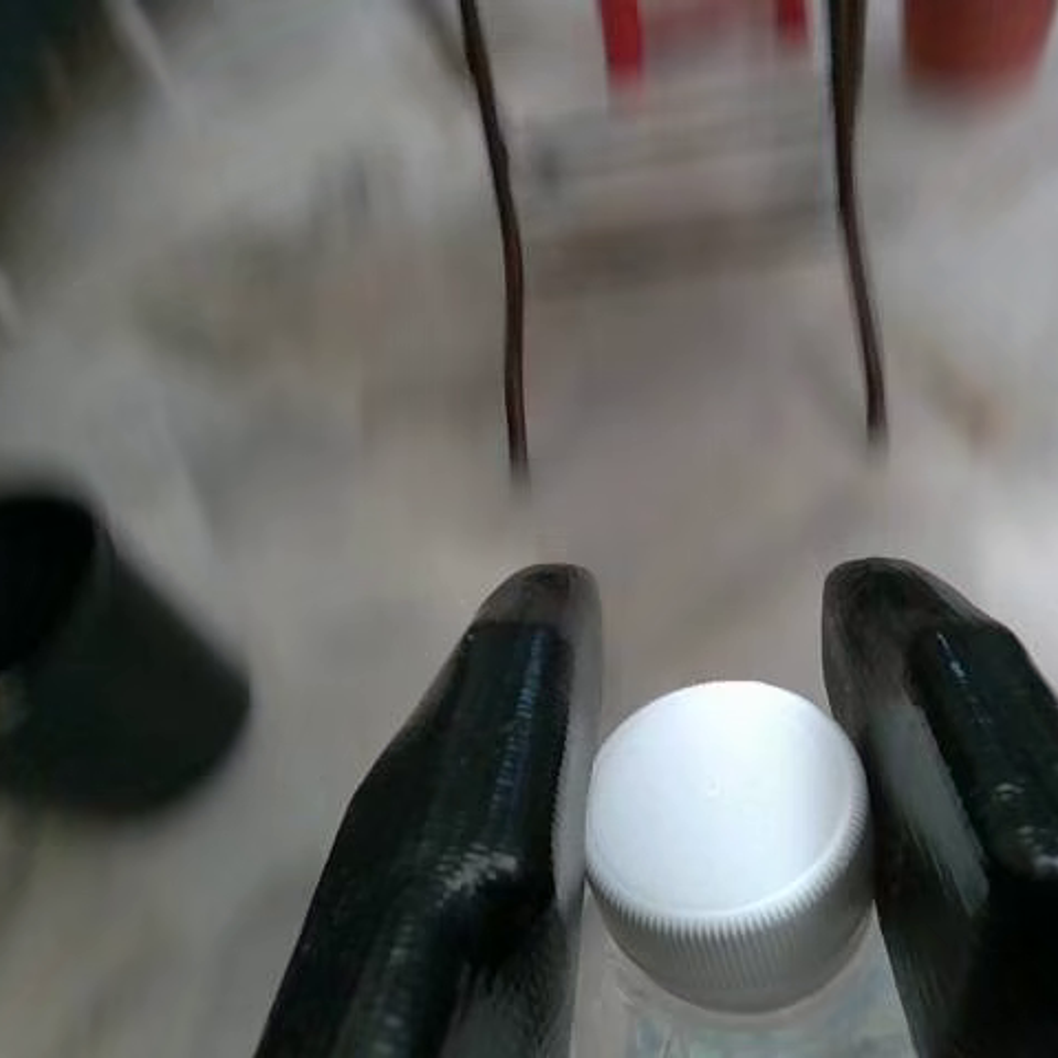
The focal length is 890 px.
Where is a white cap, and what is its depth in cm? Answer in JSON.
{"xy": [728, 799], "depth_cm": 7.9}
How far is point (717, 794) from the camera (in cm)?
7.9
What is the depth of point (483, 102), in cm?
87.3
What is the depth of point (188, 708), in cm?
92.9
